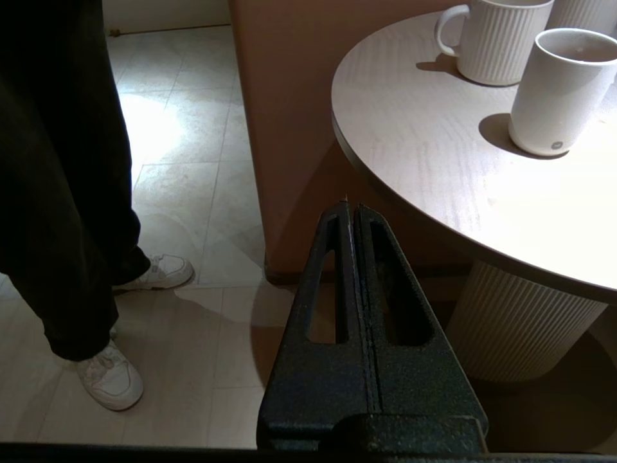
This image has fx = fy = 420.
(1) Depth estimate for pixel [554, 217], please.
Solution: Approximately 36.4 centimetres
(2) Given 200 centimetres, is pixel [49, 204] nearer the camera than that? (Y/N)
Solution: Y
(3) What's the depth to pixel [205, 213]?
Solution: Approximately 142.5 centimetres
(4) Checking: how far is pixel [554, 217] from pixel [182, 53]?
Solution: Approximately 230.8 centimetres
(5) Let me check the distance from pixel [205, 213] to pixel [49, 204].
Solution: Approximately 68.4 centimetres
